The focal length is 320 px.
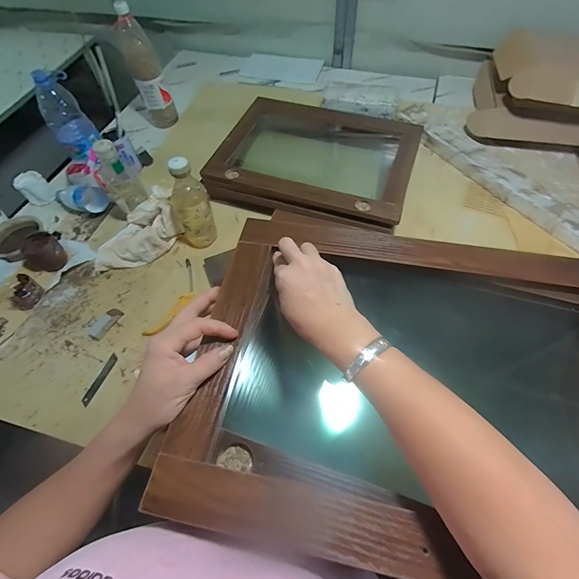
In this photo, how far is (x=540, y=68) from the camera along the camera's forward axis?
83.7 cm

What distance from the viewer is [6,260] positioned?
75.4cm

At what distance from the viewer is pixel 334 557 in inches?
9.82

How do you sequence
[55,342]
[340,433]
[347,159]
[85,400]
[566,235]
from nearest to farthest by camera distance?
[340,433] < [85,400] < [55,342] < [566,235] < [347,159]

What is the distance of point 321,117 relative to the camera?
4.138 ft

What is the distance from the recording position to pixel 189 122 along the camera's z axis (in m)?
0.995

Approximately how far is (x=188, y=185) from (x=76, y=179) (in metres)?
0.439

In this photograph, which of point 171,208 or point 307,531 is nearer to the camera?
point 307,531

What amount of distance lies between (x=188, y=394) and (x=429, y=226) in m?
0.691

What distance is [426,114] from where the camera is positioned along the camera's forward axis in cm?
95.4

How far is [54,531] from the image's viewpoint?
307 millimetres

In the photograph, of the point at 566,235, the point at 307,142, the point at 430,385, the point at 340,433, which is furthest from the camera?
the point at 307,142

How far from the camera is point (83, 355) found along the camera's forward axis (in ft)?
2.074

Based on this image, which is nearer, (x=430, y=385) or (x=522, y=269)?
(x=430, y=385)

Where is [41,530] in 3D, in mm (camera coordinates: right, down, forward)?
(-237, 230, 308)

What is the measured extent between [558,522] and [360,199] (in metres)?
0.627

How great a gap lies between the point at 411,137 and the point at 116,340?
2.685 ft

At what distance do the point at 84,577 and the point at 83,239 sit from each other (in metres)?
0.784

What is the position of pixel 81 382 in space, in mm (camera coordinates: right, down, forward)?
(-387, 174, 600)

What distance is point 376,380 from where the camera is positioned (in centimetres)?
27.8

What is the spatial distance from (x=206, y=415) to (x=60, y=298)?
577 millimetres

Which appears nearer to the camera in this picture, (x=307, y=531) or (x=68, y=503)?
(x=307, y=531)

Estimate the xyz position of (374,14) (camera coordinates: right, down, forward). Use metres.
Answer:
(0.284, -0.918, 1.074)
